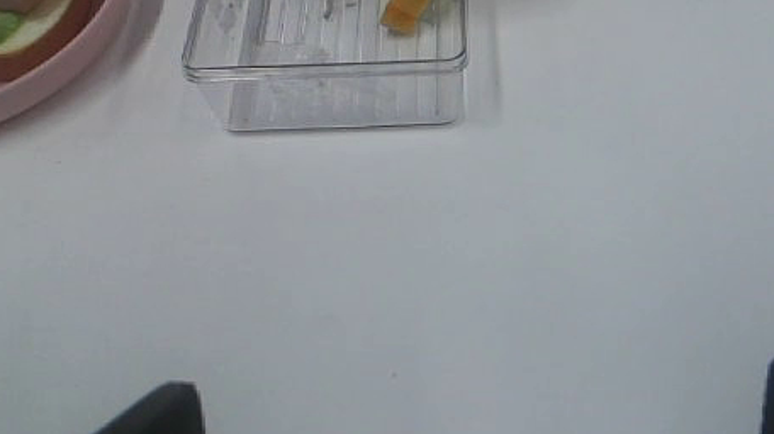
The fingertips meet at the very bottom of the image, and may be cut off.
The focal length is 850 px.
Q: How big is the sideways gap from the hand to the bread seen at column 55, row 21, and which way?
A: Left by 20.7 centimetres
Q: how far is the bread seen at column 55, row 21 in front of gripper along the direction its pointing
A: ~35.5 centimetres
